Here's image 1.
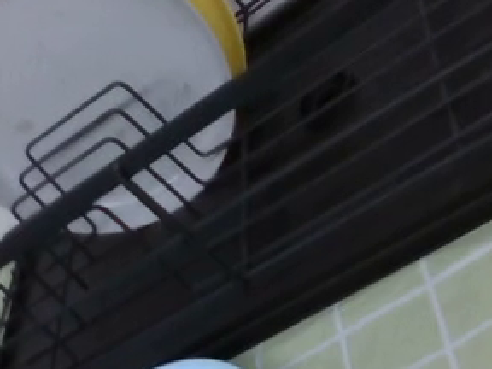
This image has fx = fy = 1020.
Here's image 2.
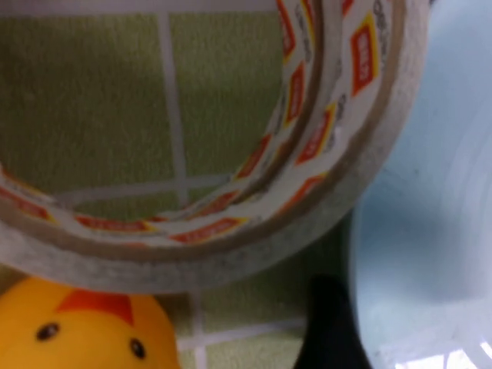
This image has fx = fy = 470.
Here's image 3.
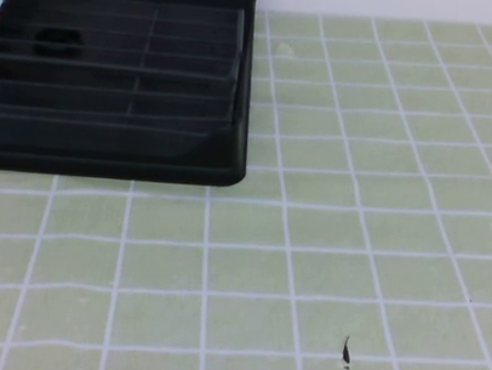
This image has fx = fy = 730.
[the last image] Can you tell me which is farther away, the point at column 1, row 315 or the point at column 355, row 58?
The point at column 355, row 58
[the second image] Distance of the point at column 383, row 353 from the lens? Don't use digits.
Five inches
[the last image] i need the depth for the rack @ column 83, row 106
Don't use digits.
Eighteen inches
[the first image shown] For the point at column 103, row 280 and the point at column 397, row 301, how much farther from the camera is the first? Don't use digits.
Five inches
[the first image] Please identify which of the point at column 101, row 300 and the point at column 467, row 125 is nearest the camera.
The point at column 467, row 125
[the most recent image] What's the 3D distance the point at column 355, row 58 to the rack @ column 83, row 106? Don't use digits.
Nine inches
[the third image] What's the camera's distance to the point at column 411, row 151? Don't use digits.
Nineteen inches
